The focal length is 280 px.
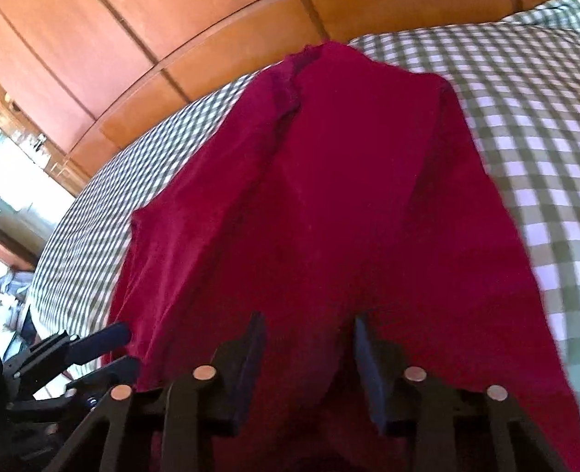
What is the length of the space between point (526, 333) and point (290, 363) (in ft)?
0.411

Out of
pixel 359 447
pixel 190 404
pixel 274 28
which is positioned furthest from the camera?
pixel 274 28

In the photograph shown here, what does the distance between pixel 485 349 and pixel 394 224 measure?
8.4cm

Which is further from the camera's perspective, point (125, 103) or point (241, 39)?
point (125, 103)

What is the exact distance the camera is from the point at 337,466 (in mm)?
108

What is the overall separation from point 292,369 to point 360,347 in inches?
1.95

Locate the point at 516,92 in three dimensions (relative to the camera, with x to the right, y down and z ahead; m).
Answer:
(0.220, -0.148, 0.186)

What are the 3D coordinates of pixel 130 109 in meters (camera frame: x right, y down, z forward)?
(-0.490, -0.392, 0.706)

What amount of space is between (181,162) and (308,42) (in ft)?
1.117

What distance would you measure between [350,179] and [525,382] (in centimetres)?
15.9

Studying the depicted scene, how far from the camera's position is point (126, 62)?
0.563m

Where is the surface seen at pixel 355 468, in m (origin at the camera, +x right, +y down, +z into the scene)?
(0.031, 0.114, 0.102)

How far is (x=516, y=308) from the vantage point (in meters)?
0.106

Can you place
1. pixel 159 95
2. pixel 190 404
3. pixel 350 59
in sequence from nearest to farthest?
pixel 190 404 → pixel 350 59 → pixel 159 95

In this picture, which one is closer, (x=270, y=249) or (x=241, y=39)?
(x=270, y=249)

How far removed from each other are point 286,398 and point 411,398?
0.263ft

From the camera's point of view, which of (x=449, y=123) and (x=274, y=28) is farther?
(x=274, y=28)

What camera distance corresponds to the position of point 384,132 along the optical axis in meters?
0.192

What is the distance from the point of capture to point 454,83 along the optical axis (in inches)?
8.98

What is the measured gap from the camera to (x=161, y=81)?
609mm

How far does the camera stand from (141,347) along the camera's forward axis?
204mm

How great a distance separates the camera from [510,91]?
19.0cm

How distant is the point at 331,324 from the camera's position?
13.5cm
